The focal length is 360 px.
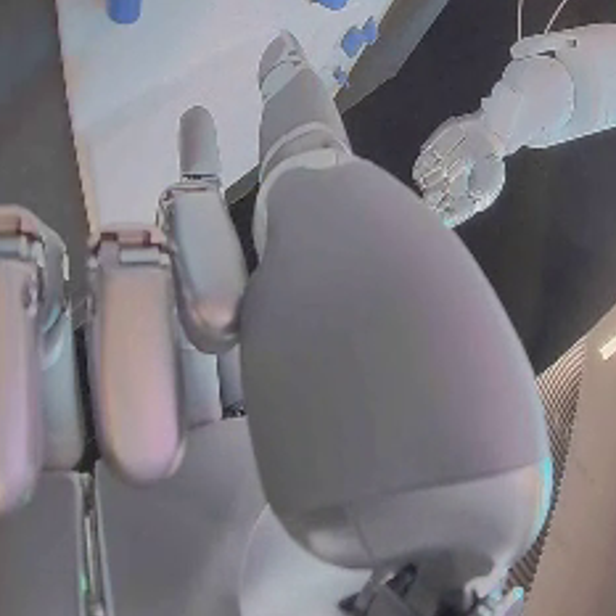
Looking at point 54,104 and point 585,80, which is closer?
point 54,104

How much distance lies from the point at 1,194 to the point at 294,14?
0.686 feet

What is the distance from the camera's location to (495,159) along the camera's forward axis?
0.382 metres

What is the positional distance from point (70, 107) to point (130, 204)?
0.118 m

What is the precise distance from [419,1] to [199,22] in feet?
1.502

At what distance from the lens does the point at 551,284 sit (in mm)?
956

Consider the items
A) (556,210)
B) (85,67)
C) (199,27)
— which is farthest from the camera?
(556,210)

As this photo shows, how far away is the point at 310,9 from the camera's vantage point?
224mm

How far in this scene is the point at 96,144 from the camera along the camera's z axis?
0.533 ft

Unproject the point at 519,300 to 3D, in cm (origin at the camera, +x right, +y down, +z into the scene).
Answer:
(65.6, 0.8, 101.9)

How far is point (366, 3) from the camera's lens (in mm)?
286

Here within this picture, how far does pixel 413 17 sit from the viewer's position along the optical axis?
50.7cm

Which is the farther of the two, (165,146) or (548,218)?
(548,218)

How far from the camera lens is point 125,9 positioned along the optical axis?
97 mm

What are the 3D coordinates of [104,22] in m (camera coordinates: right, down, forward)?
(-0.083, -0.089, 0.108)

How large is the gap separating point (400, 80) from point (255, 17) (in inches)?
28.35

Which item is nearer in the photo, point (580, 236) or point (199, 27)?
point (199, 27)

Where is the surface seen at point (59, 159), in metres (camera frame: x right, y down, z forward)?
(-0.131, -0.056, 0.151)

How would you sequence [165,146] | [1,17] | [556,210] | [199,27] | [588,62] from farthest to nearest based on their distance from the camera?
[556,210]
[588,62]
[165,146]
[199,27]
[1,17]

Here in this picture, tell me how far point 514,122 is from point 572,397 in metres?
1.749

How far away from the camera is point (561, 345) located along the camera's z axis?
1.029 meters

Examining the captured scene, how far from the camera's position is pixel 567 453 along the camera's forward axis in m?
1.498

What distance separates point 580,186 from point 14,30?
1.129 metres
